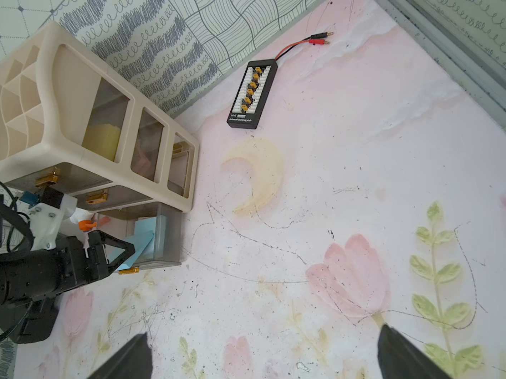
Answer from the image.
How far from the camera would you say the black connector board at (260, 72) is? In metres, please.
about 0.503 metres

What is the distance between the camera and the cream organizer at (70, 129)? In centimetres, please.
about 30.4 centimetres

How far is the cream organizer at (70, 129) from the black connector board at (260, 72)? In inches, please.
about 14.0 inches

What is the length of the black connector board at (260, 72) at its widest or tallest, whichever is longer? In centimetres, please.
about 14.7 centimetres

